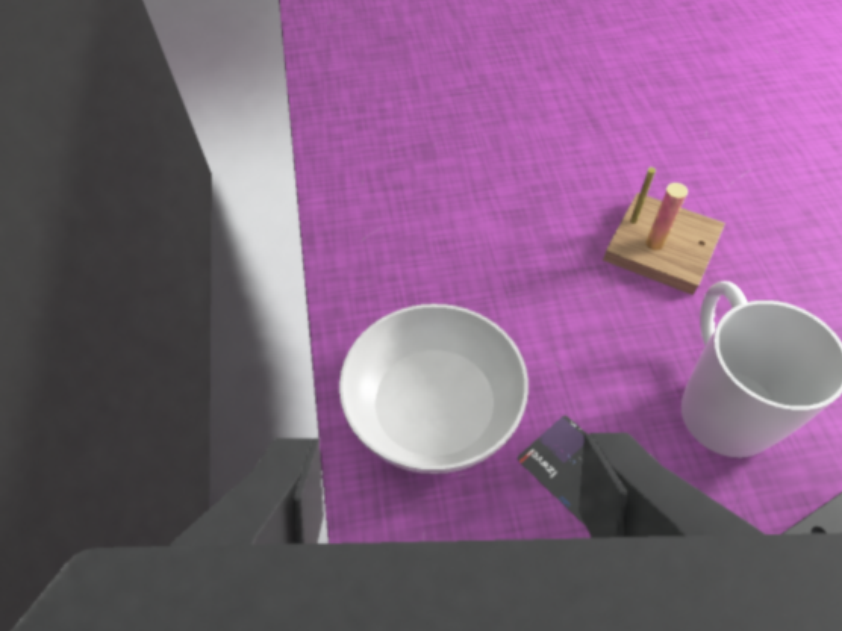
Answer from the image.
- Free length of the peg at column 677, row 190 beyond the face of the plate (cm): 6.4
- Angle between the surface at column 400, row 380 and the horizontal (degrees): 0
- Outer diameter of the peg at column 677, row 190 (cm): 1.6
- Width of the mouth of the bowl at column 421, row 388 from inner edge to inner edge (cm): 13.1
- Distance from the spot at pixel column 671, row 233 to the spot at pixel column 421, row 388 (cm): 26.7
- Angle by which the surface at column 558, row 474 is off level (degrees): 0
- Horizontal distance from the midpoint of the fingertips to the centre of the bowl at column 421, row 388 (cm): 16.7
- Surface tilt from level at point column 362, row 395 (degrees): 43
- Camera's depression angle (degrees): 55
